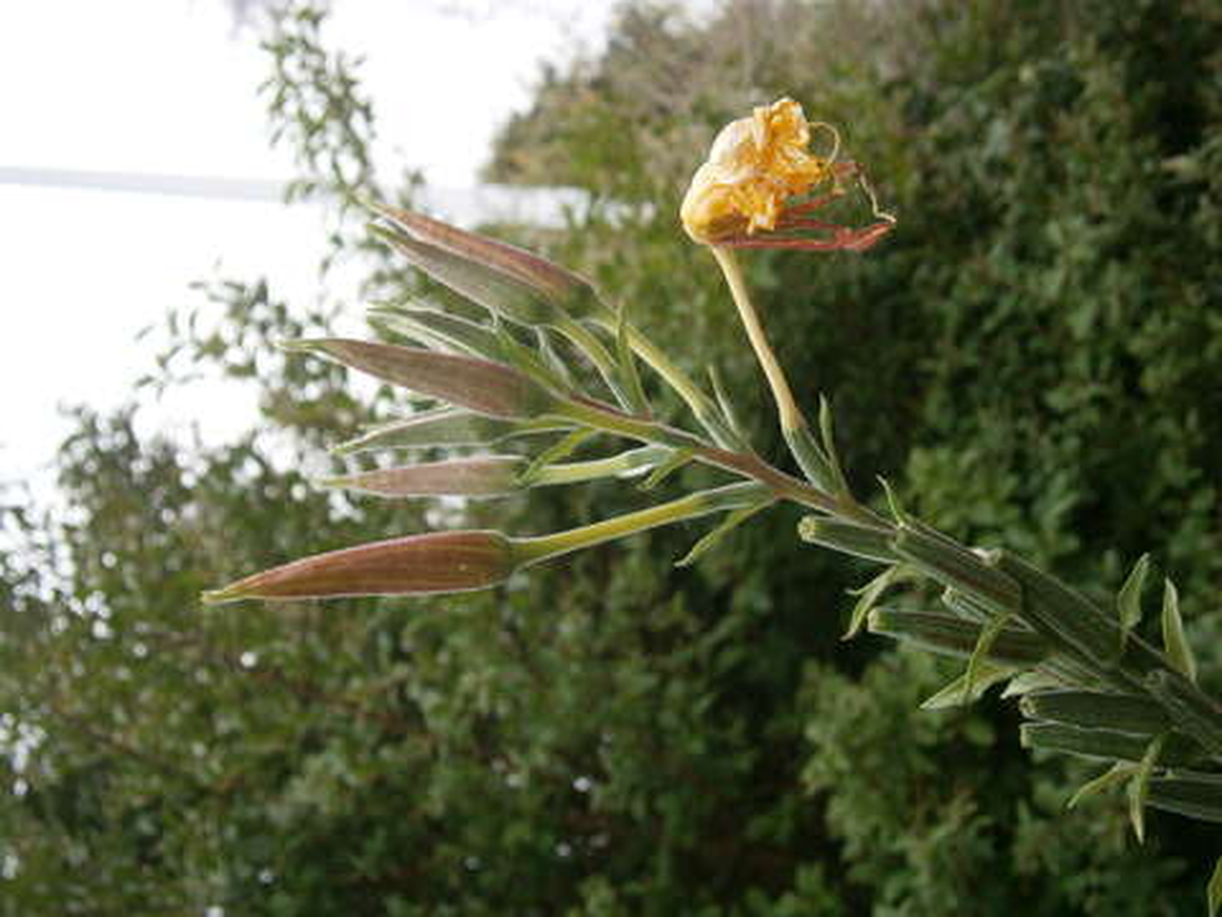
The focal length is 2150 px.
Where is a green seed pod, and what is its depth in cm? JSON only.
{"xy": [1098, 711], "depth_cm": 27.0}
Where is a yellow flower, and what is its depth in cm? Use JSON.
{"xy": [770, 187], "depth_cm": 27.9}
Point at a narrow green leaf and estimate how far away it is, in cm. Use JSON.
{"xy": [1141, 788], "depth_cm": 26.6}
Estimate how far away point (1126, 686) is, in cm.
27.2
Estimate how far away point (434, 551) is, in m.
0.270
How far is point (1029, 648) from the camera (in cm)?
27.2
